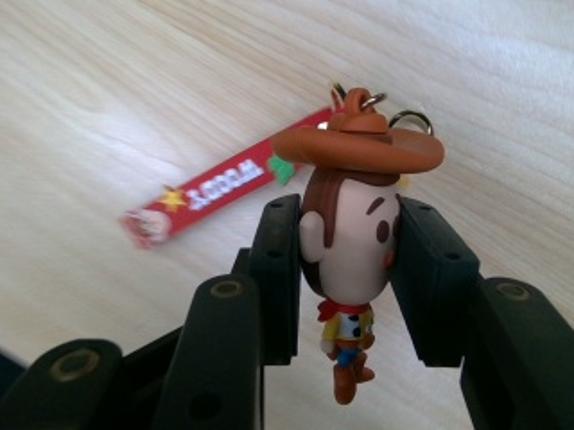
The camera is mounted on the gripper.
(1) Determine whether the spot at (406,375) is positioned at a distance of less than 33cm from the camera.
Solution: yes
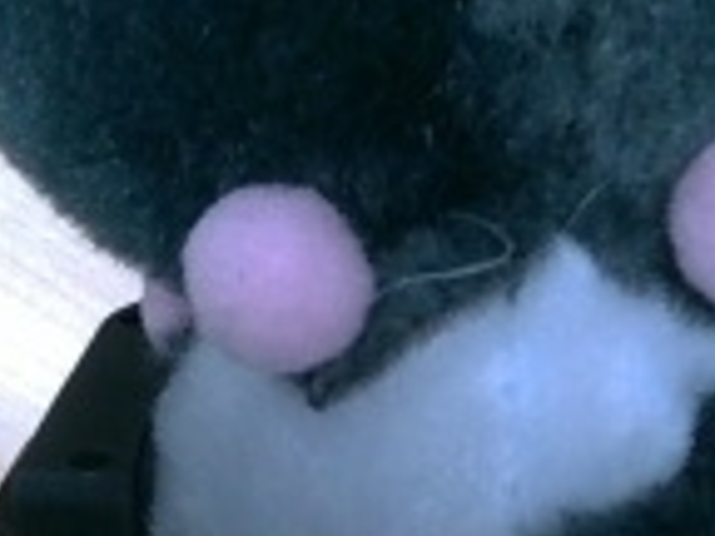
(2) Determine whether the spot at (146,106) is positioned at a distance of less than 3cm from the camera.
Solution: no
